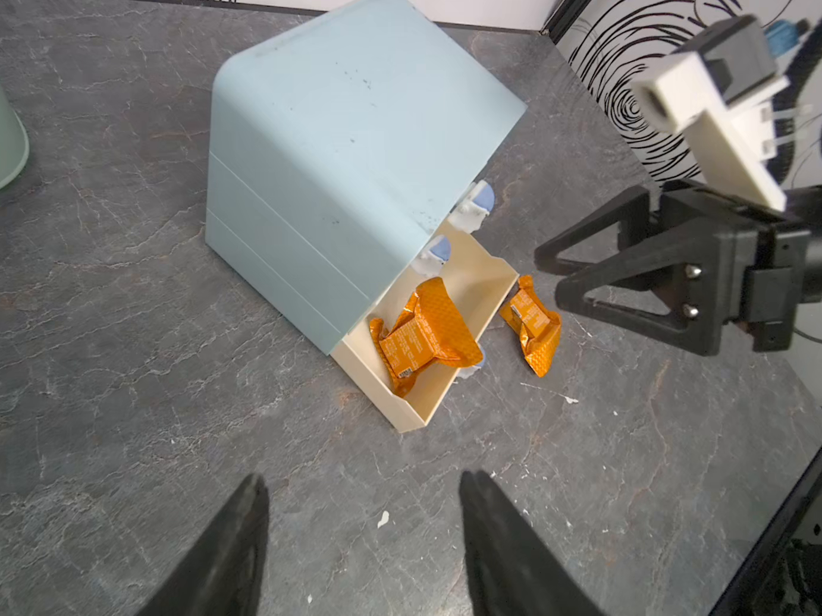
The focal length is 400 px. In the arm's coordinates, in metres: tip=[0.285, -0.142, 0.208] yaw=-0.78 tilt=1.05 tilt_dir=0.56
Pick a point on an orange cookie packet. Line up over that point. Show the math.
Orange cookie packet: at (430, 337)
Going straight down, the gripper lands at: (250, 508)
Offset right in the image ≈ 0.113 m
Offset up in the image ≈ 0.105 m
Image right, in the arm's axes = (cos(yaw), sin(yaw)) = (cos(-0.78), sin(-0.78)) = (0.711, -0.703)
Image up, in the arm's axes = (-sin(yaw), cos(yaw)) = (0.703, 0.711)
Move = offset right × image right + offset up × image up = 0.113 × (0.711, -0.703) + 0.105 × (0.703, 0.711) = (0.154, -0.005) m
Goal = tip + move = (0.285, -0.142) + (0.154, -0.005) = (0.439, -0.147) m
Length of the move = √(0.154² + (-0.005)²) = 0.154 m
Already lined up (within 0.02 m)? 0.154 ≥ 0.02, so no
